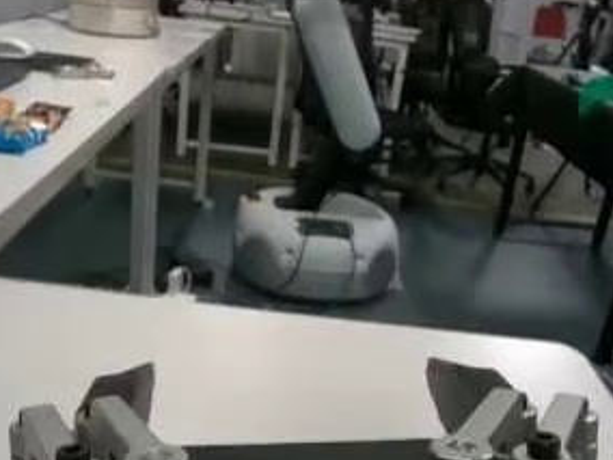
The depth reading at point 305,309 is 2.34 m.
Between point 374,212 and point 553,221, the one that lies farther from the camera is point 553,221.
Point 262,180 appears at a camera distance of 3.62 m.
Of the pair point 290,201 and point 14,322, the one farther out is point 290,201.
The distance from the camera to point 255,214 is 2.36 m.
